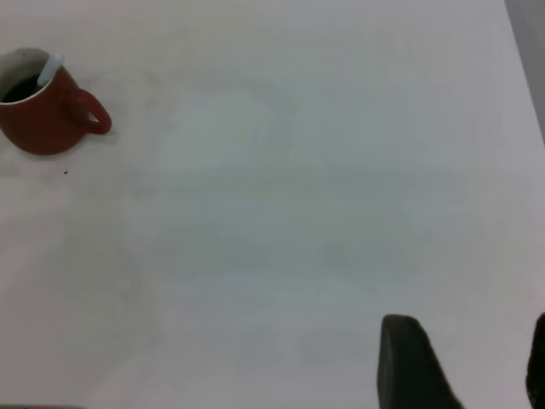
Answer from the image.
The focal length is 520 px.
### Which is further off, the cup at pixel (47, 123) or the point at (496, 33)? Answer in a sentence.
The point at (496, 33) is farther.

### Which is further off, the point at (471, 26) or the point at (442, 220)? Answer in a sentence.
The point at (471, 26) is farther.

### Which is further off, the point at (192, 89) or the point at (101, 373)? Answer in a sentence.
The point at (192, 89) is farther.

### If I drew a straight line from the point at (496, 33) to the point at (192, 89), how long would it be? Answer in a sentence.
I'd say 38.2 centimeters.

### In this picture, how far from the camera is the point at (344, 218)? Tell me briefly.
Somewhere near 52.8 centimeters.

### Checking: how far is the point at (302, 275) from my camera right now? Tell me briefly.
Looks like 49.9 centimeters.

### Determine the distance from the cup at pixel (47, 123) to the point at (471, 26). Tell me briefly.
Just about 51.4 centimeters.

